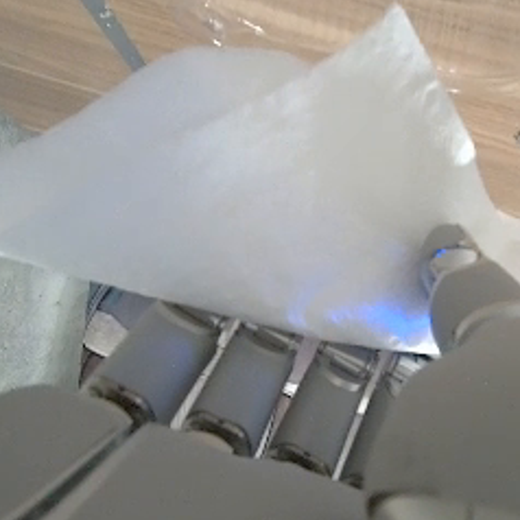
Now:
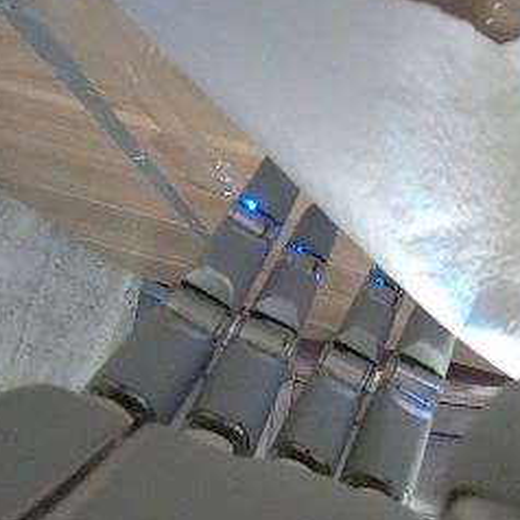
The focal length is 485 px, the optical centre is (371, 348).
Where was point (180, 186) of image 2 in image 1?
[150, 54]
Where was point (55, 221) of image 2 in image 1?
[2, 106]
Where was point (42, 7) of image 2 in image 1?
out of view
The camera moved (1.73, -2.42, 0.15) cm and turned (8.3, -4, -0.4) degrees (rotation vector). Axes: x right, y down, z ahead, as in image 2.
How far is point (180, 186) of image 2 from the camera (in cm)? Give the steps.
In image 1: (150, 54)
Lens distortion: small, but non-square pixels can throw off triangulation
Estimated depth ≈ 36.3 cm
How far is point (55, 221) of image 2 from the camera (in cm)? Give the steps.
In image 1: (2, 106)
Lens distortion: small, but non-square pixels can throw off triangulation
Estimated depth ≈ 57.7 cm
